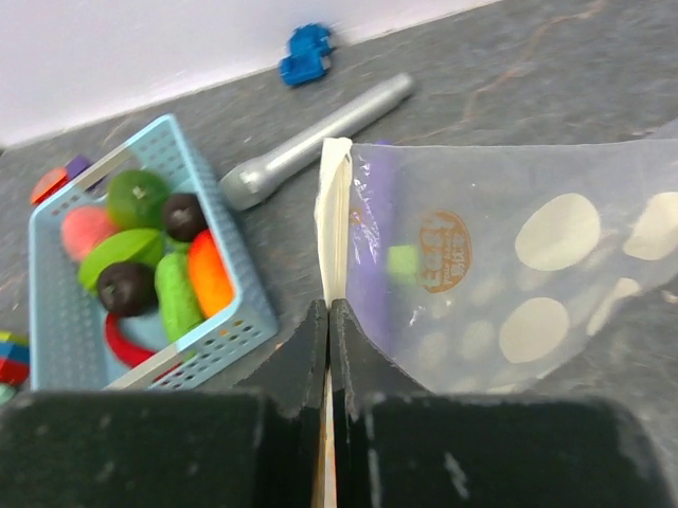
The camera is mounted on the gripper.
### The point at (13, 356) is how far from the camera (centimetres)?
51.3 cm

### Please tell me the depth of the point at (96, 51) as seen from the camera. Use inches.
25.8 in

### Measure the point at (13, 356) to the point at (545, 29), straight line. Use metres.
0.682 m

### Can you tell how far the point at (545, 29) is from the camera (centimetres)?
47.4 cm

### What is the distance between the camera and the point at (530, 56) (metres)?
0.464 m

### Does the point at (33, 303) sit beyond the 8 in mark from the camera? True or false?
True

